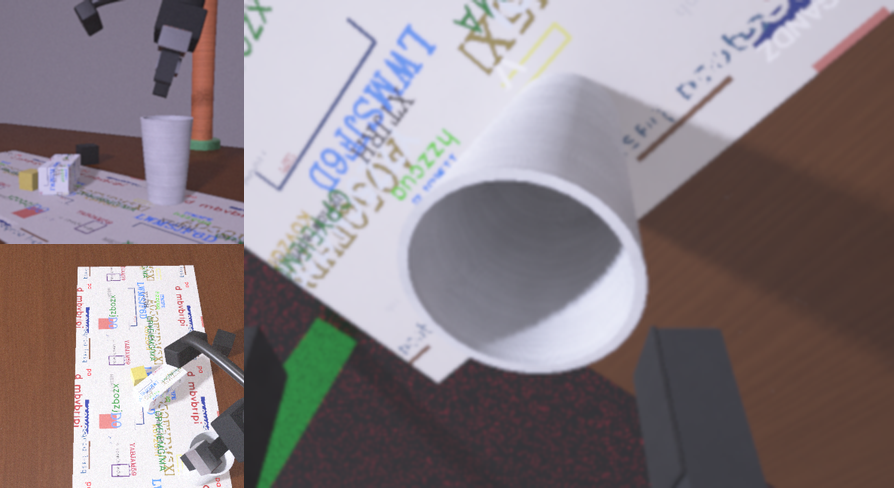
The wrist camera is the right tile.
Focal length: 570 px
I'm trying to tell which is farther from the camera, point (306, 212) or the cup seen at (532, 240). point (306, 212)
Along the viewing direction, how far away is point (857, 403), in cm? approx. 31.2 centimetres
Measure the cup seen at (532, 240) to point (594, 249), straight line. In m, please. approx. 0.026 metres
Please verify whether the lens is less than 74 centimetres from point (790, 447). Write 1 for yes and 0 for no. 1
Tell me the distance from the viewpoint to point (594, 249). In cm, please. approx. 19.9 centimetres
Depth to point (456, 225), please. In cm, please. approx. 18.6 centimetres
